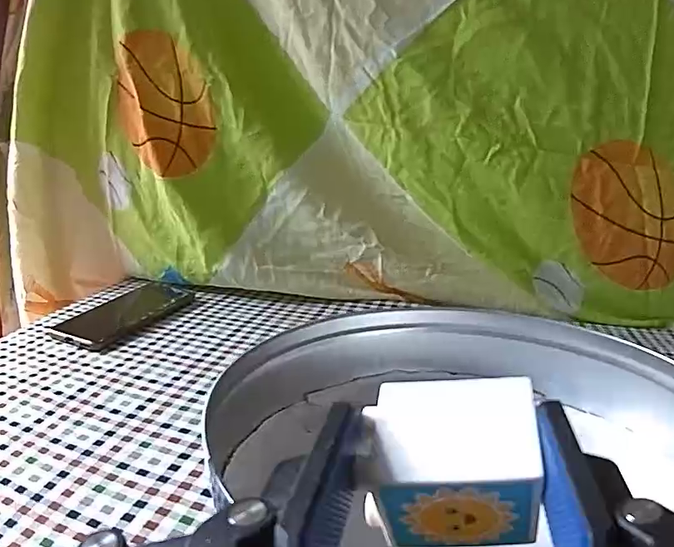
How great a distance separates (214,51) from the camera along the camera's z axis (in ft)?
1.623

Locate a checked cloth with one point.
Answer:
(2, 467)

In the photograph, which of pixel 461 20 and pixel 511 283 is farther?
pixel 511 283

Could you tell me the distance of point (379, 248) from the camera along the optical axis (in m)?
0.534

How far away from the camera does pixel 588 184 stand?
456mm

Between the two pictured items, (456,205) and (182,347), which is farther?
(456,205)

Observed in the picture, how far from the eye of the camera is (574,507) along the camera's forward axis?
7.4 cm

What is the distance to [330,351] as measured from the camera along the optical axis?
0.325 m

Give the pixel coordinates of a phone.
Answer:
[119, 316]

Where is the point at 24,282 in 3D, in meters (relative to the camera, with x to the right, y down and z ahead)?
(-0.401, 0.008, 0.558)

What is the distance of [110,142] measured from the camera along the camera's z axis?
21.08 inches

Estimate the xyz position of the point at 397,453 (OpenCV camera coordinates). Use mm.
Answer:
(12, 40, 108)

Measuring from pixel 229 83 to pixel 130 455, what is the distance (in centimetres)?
38.1

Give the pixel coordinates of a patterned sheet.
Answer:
[460,50]

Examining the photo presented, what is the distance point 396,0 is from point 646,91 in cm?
26.7

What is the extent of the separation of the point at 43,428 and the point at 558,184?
485 mm

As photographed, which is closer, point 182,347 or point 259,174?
point 182,347

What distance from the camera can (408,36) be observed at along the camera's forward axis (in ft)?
1.488

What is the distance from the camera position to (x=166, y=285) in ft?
1.814

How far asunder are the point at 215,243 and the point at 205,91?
0.528 ft
